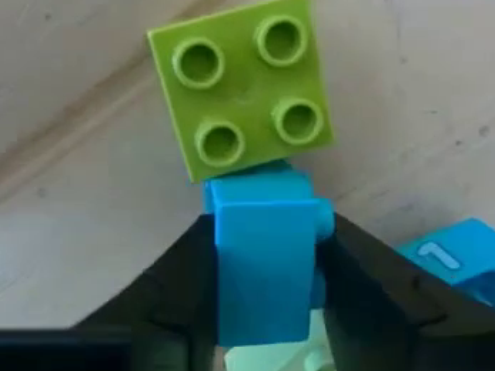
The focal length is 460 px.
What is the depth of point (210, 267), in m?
0.080
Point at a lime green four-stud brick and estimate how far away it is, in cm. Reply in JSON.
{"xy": [237, 56], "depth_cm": 8.8}
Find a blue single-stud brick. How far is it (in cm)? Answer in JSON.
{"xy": [465, 253], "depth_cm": 11.3}
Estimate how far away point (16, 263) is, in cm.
11.5
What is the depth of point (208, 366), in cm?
8.4
